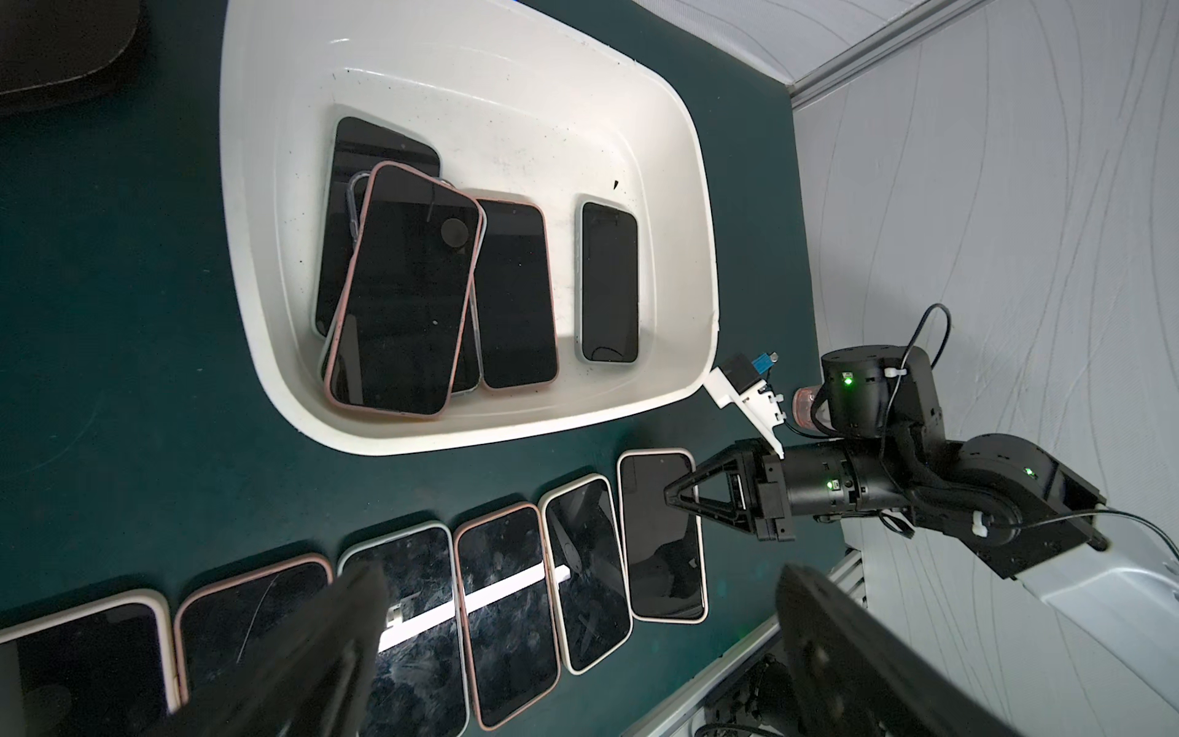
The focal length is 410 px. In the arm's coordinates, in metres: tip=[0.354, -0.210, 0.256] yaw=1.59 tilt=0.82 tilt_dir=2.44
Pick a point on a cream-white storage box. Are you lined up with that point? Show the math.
Cream-white storage box: at (696, 191)
Going straight down, the gripper lands at: (386, 469)
Error right in the image ≈ 0.247 m
Error up in the image ≈ 0.231 m
Image right, in the arm's axes = (cos(yaw), sin(yaw)) = (cos(1.59), sin(1.59)) = (-0.019, 1.000)
Image up, in the arm's axes = (-sin(yaw), cos(yaw)) = (-1.000, -0.019)
Move = error right × image right + error up × image up = 0.247 × (-0.019, 1.000) + 0.231 × (-1.000, -0.019) = (-0.236, 0.243) m
Goal = tip + move = (0.354, -0.210) + (-0.236, 0.243) = (0.118, 0.033) m
Distance to move = √((-0.236)² + 0.243²) = 0.339 m
Lined up (within 0.02 m)? 0.339 ≥ 0.02, so no
